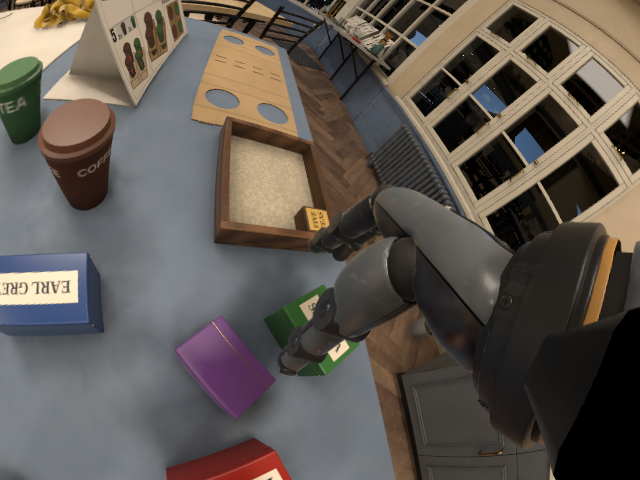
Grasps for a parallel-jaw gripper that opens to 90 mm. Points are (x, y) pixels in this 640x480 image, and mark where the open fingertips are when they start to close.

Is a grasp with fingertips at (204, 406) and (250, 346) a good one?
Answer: Yes

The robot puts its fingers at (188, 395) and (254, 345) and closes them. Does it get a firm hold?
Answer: Yes

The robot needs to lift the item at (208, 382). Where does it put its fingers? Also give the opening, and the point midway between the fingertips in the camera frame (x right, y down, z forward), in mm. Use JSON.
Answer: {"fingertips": [[191, 392], [247, 344]], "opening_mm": 77, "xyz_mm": [-95, 122, 204]}

